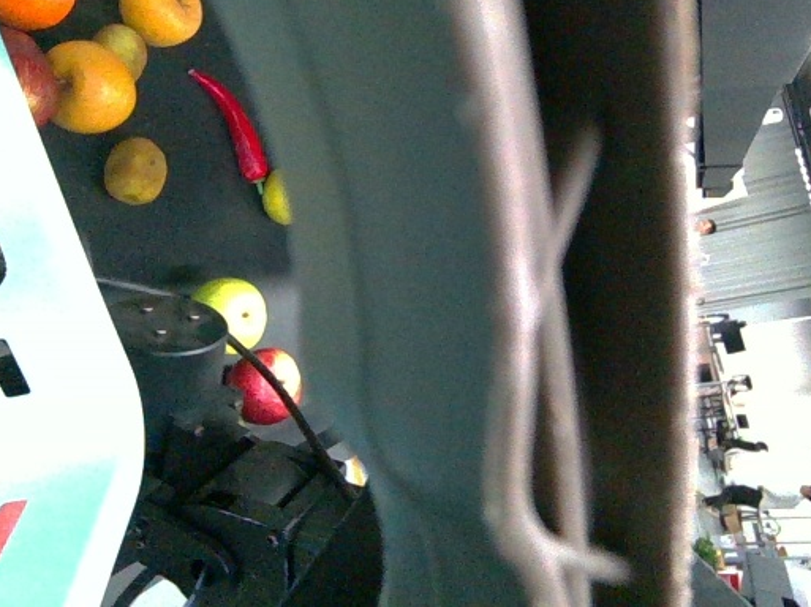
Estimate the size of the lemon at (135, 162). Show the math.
True size: about 5.5 cm
Edges: (135, 138), (135, 204)
Apparent size = 204 - 138 = 66 px
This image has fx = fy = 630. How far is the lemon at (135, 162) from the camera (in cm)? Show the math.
Distance from the camera = focal length * true size / apparent size = 630 * 5.5 / 66 = 52.5 cm
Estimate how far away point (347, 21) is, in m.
0.045
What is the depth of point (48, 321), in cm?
19.6
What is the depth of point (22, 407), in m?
0.207
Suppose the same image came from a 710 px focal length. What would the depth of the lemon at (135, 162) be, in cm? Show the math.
Distance from the camera = focal length * true size / apparent size = 710 * 5.5 / 66 = 59.2 cm
